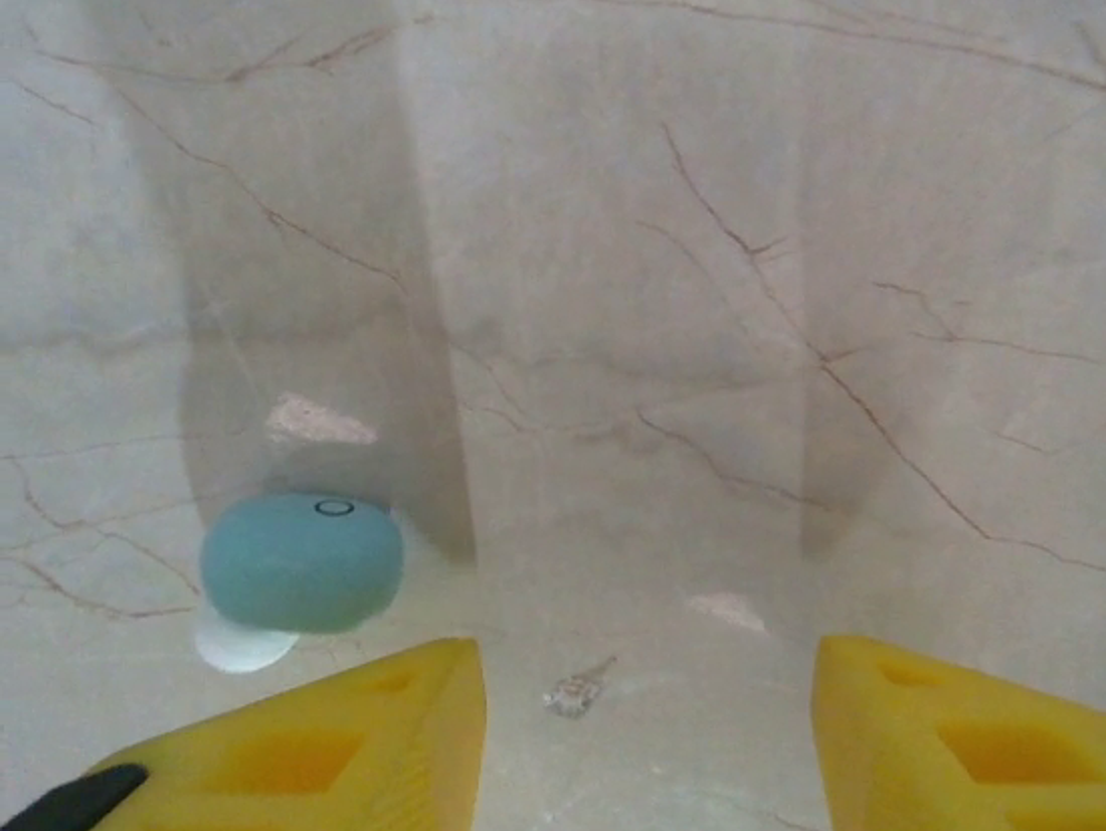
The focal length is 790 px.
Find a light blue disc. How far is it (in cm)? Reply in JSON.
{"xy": [292, 560], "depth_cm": 8.5}
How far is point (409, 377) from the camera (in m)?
0.090
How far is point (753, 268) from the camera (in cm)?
8.5
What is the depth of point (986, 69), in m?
0.079
